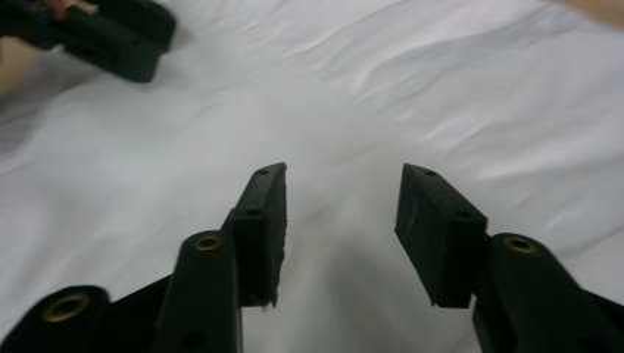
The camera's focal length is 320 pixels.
Am I right that the cloth at x=442, y=88 is closer to the camera than pixel x=261, y=305, or not? Return a boolean. False
Pixel x=77, y=109 — depth (cm)? No need to be exact. Just the number. 23
Pixel x=411, y=246 vs pixel x=358, y=40: is the first one farther from the camera? Return a boolean. False
Where along the depth axis is pixel x=461, y=103, counting from the camera (cm)? No need to be exact. Just the number. 21
How far does pixel x=58, y=111 lie from the point of view of this shot (cm)? No need to be exact. Just the number. 23
Report the depth value at pixel x=359, y=78. (in cm) No need to be exact. Just the number. 23
